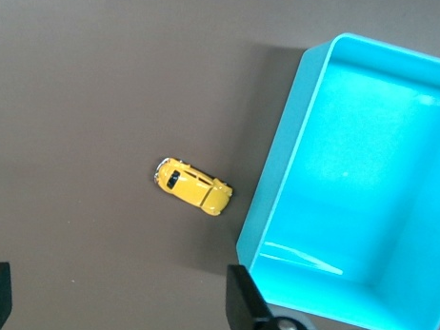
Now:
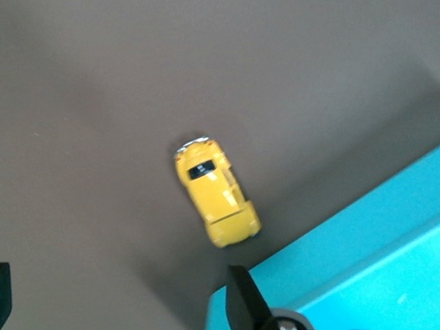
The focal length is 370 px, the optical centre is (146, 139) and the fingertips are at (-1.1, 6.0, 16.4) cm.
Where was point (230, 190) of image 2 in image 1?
[198, 179]
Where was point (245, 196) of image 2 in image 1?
[210, 176]
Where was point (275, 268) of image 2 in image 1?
[257, 203]
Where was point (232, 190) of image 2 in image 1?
[199, 179]
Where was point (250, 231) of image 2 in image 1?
[228, 194]
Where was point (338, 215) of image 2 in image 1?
[271, 149]
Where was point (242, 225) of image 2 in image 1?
[220, 195]
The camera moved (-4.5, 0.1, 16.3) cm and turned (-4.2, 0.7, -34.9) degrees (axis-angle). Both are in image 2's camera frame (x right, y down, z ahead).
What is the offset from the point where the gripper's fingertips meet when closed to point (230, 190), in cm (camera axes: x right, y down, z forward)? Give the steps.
In image 1: (198, 179)
Lens distortion: small
Without the rotation = (198, 179) rotated by (4.2, -0.7, 34.9) degrees = (169, 174)
Shift in x = 169 - 230 = -61 px
Pixels from centre = 169 - 146 = 23 px
Depth = (focal length · move right - pixels from centre · move ahead) / shift = (370 · (-4.5) - 23 · 16.3) / (-61) = (-1665 - 374.9) / (-61) = -2039.9 / (-61) = 33.4 cm
Right of the camera = (x - centre x) · depth / focal length = (230 - 146) · 33.4 / 370 = 7.6 cm
Down from the camera = (y - centre y) · depth / focal length = (190 - 139) · 33.4 / 370 = 4.6 cm
Offset = (right, down, depth) - fingertips = (7.6, 4.6, 33.4) - (-1.1, 6.0, 16.4) = (8.7, -1.4, 17.0) cm
Between the fingers? no
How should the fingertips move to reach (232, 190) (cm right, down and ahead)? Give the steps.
In image 1: (199, 179)
Lens distortion: small
Without the rotation = (199, 179) rotated by (4.2, -0.7, 34.9) degrees = (170, 175)
Shift in x = 170 - 232 = -62 px
Pixels from centre = 170 - 146 = 24 px
Depth = (focal length · move right - pixels from centre · move ahead) / shift = (370 · (-4.5) - 24 · 16.3) / (-62) = (-1665 - 391.2) / (-62) = -2056.2 / (-62) = 33.2 cm
Right of the camera = (x - centre x) · depth / focal length = (232 - 146) · 33.2 / 370 = 7.7 cm
Down from the camera = (y - centre y) · depth / focal length = (190 - 139) · 33.2 / 370 = 4.6 cm
Offset = (right, down, depth) - fingertips = (7.7, 4.6, 33.2) - (-1.1, 6.0, 16.4) = (8.8, -1.4, 16.8) cm
Between the fingers? no
